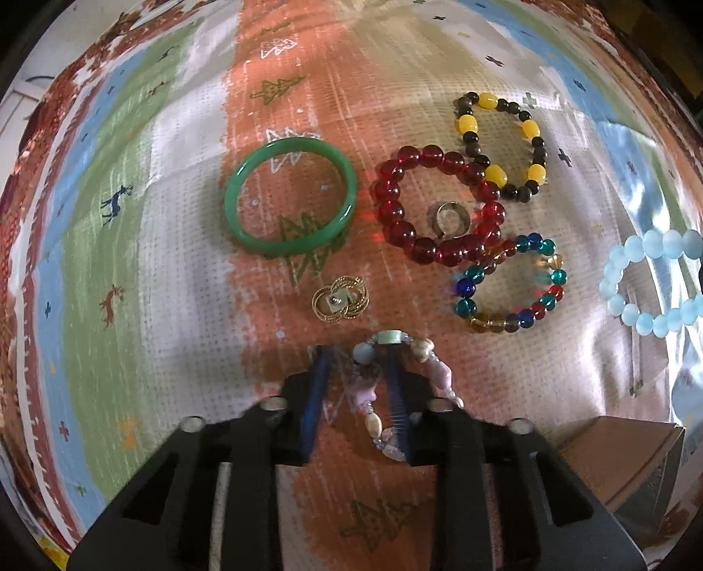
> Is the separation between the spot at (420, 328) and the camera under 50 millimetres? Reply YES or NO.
NO
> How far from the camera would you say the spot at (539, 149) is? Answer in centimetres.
Looks like 13.1 centimetres.
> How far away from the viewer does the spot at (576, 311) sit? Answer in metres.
It's 0.119 metres away.
